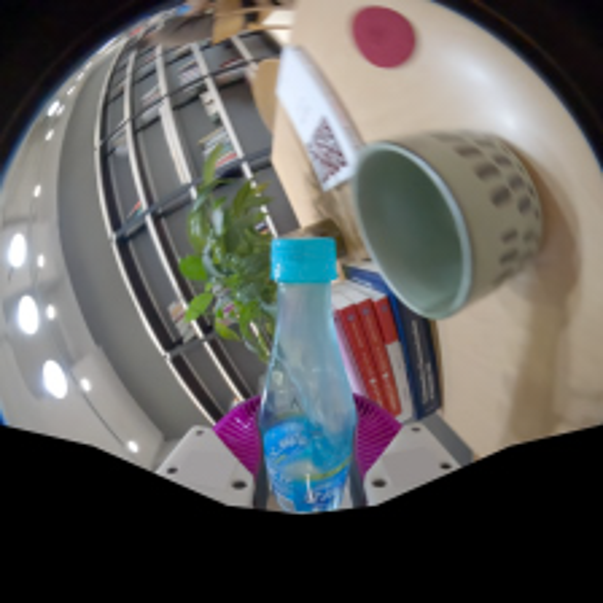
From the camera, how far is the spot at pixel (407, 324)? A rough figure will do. Estimated at 26 centimeters.
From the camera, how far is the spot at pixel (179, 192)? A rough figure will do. Estimated at 136 centimeters.
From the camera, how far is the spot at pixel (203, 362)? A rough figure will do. Estimated at 201 centimeters.
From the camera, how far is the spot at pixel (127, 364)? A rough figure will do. Estimated at 197 centimeters.
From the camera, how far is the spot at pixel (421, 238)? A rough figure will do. Estimated at 15 centimeters.
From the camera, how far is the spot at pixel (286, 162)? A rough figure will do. Estimated at 61 centimeters.
